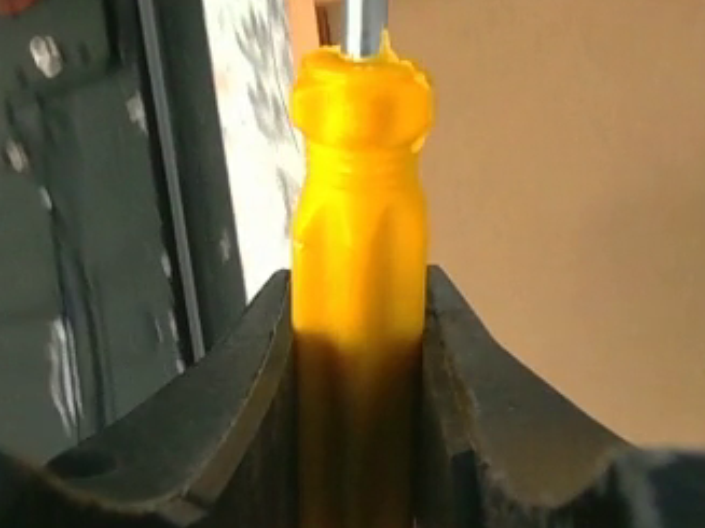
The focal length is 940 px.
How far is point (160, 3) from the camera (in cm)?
47.0
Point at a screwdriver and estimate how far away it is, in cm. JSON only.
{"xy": [363, 87], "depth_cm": 10.2}
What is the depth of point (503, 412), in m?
0.09
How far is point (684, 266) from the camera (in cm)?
35.2
